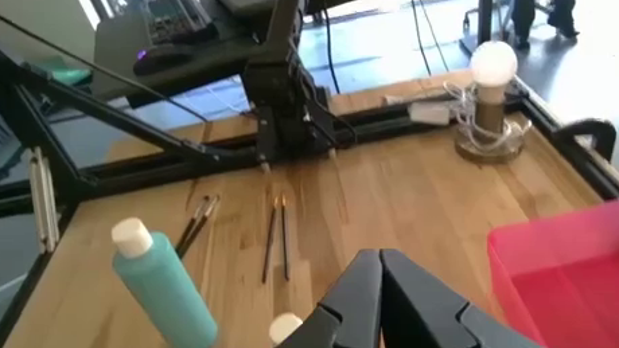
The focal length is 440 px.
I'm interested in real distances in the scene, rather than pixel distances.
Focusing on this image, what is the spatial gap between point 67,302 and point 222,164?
282 mm

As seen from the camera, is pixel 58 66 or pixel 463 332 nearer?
pixel 463 332

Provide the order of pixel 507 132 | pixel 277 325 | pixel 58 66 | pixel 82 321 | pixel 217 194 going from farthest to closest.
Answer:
pixel 58 66
pixel 217 194
pixel 507 132
pixel 82 321
pixel 277 325

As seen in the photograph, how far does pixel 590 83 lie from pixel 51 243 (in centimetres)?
257.7

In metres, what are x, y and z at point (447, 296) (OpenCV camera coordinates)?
(0.024, 0.021, 0.074)

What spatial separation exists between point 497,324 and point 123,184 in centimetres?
73.1

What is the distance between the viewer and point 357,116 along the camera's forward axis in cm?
73.3

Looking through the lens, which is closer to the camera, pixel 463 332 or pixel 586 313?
pixel 463 332

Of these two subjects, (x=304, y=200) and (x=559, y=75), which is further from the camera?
(x=559, y=75)

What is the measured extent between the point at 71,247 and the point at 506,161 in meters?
0.622

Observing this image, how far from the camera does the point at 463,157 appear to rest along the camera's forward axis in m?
0.613

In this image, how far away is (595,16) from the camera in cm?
293.2

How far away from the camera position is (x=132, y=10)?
130.1 centimetres

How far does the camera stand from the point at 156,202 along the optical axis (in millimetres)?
683

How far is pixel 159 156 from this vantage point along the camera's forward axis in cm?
75.3

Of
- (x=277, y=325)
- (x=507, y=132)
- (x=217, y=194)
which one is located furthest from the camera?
(x=217, y=194)

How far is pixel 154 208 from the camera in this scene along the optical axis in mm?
668

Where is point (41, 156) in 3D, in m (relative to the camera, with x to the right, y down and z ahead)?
(-0.388, -0.025, 0.662)

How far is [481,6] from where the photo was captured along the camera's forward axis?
2.453m

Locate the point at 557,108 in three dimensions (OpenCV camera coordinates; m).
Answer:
(1.280, -0.341, 2.155)

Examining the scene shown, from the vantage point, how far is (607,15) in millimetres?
2909

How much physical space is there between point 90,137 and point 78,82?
706 mm

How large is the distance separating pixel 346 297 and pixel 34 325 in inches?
23.03
